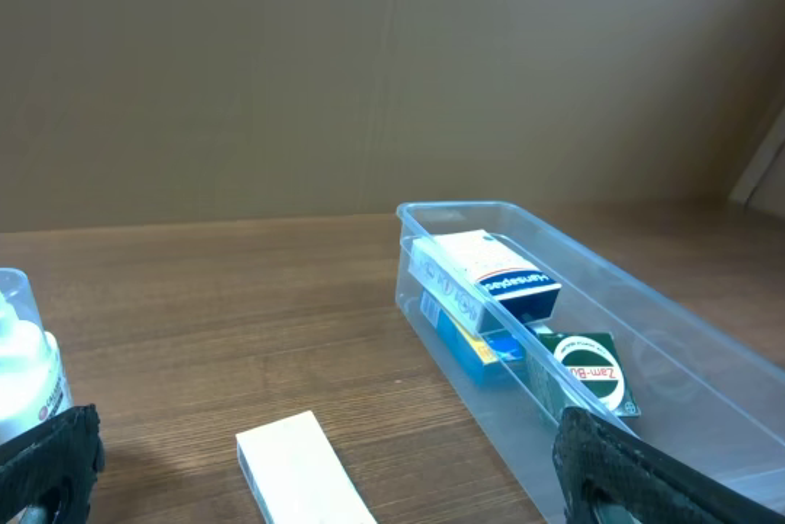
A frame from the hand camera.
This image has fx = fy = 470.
What's the approach-axis offset to the container located at (x=713, y=393) from the fingertips? 15.4cm.
Measured only along the gripper's pointing direction, how far away from the fingertips is the white bottle? 9.1cm.
Which way is the container located at (x=713, y=393) from the gripper, left or right? Right.
For the next grasp on the white bottle, shift left or shift right? Left.
